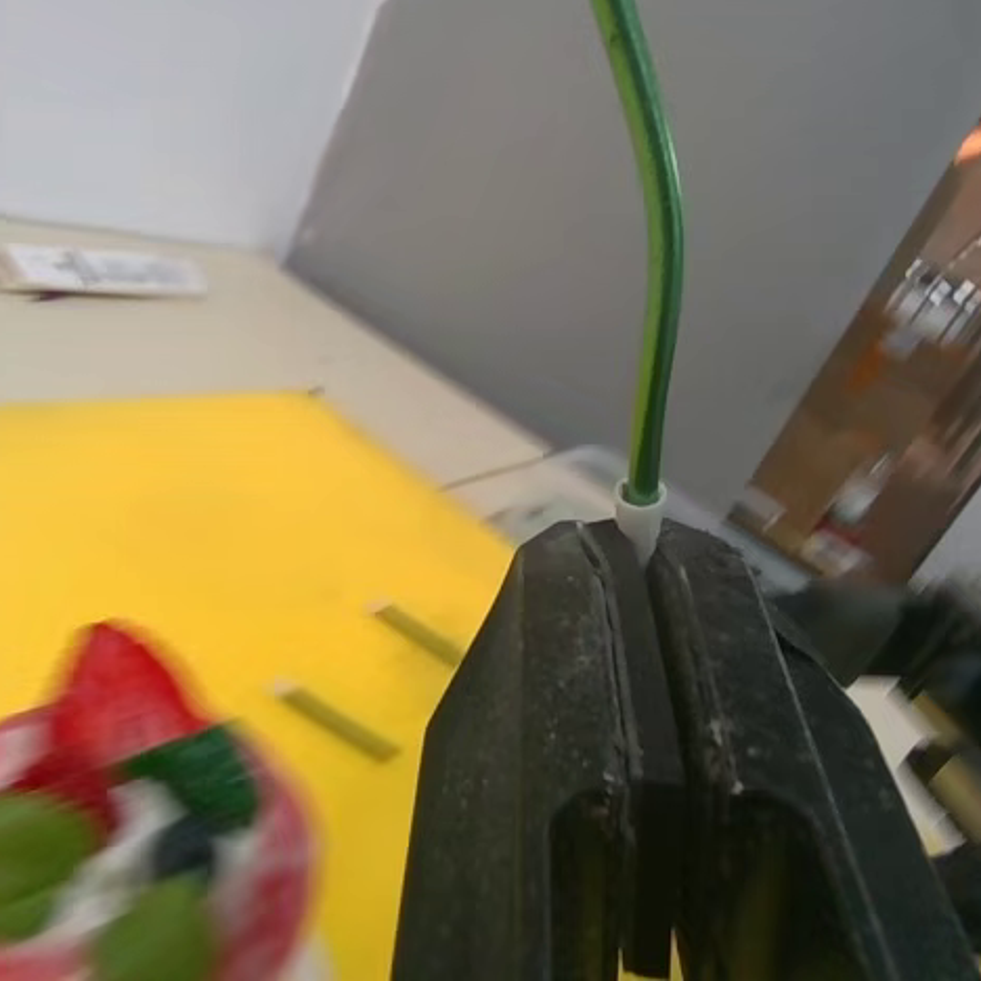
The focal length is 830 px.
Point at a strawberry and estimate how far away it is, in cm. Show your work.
Location: (120, 707)
Edges: (68, 680), (196, 732)
Size in the image = sqrt((196 - 68)**2 + (732 - 680)**2) = 138 px
Actual size ~ 2.7 cm
Depth = focal length * actual size / size in the image = 830 * 2.7 / 138 = 16.2 cm
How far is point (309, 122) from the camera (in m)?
0.793
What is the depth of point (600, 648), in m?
0.066
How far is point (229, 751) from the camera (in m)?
0.163
